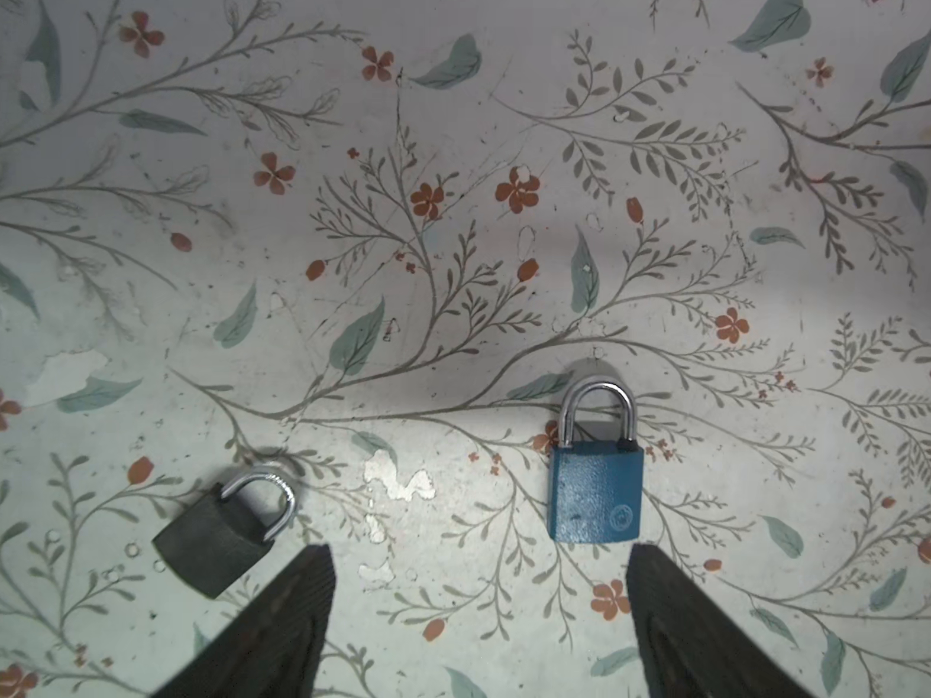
To push the small dark padlock located at column 212, row 544 away from the blue padlock located at column 598, row 467, should I put my hand on the left or right side of the small dark padlock located at column 212, row 544, as seen from the camera?
[1] left [2] right
Answer: 2
Counting sideways only, which of the blue padlock located at column 598, row 467 or the small dark padlock located at column 212, row 544 sits farther from the right side of the frame?
[1] the blue padlock [2] the small dark padlock
Answer: 2
